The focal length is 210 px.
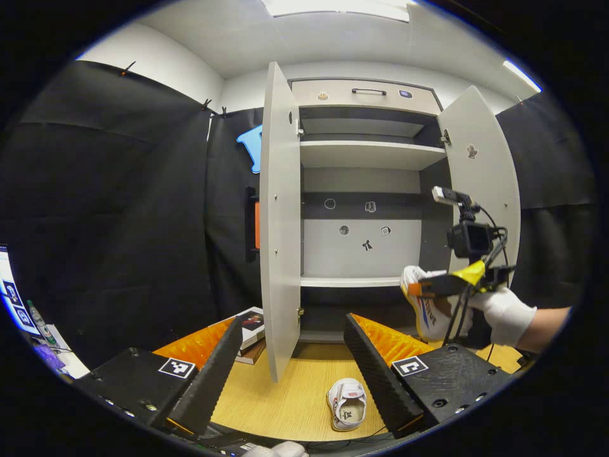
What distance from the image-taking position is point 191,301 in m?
0.810

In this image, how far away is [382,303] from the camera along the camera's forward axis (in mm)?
725

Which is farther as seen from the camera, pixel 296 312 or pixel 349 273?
pixel 349 273

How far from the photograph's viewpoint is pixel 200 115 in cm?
83.8

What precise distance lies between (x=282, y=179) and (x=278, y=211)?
68mm

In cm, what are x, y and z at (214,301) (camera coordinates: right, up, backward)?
(-48.6, -45.3, -96.2)

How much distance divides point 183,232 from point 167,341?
23.60 inches

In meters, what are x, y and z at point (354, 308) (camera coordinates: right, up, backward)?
(0.192, -0.346, -0.702)

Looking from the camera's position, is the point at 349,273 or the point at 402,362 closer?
the point at 402,362

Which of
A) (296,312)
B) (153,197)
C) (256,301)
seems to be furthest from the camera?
(256,301)

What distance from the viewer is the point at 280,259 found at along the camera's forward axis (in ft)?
1.120

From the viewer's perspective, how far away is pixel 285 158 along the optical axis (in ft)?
1.213

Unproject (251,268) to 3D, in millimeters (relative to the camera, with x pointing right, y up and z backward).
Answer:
(-261, -226, -959)

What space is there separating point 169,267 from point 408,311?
990mm

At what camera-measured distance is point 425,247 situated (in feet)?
2.116

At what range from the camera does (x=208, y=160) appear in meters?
0.950

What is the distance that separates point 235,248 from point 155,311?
525mm

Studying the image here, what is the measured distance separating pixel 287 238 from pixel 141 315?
0.753 m

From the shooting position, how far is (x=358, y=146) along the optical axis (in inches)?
19.85

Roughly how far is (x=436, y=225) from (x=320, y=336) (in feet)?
1.800

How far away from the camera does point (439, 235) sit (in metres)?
0.541

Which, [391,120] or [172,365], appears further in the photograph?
[391,120]

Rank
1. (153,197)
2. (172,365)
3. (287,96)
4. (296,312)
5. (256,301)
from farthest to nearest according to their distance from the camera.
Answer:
(256,301), (153,197), (296,312), (287,96), (172,365)
